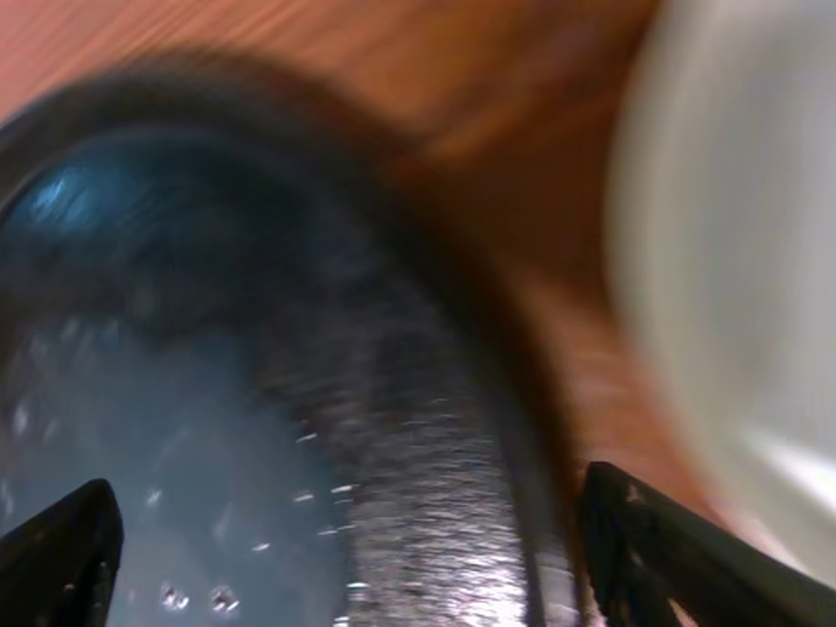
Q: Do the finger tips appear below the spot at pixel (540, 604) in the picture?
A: no
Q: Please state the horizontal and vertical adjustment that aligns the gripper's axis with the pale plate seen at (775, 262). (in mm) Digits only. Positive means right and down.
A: (100, -29)
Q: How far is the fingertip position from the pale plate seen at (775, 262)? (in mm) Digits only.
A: 114
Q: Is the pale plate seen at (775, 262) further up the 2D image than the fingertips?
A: yes
